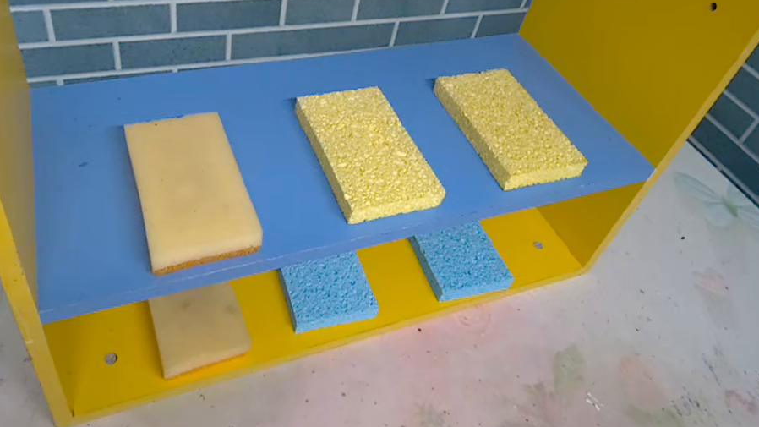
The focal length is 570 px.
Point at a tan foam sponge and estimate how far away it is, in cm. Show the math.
Location: (202, 225)
Endpoints: (139, 201), (242, 180)
Apparent size = √((242 - 139)² + (201 - 180)²) = 105 px
True size ≈ 6.8 cm
Depth = focal length · true size / apparent size = 570 · 6.8 / 105 = 36.9 cm
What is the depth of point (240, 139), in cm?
44.8
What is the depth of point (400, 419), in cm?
46.3
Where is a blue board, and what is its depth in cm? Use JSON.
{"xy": [95, 275], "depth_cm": 35.3}
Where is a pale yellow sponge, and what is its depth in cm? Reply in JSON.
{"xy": [383, 179], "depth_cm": 41.7}
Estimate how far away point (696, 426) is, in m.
0.491
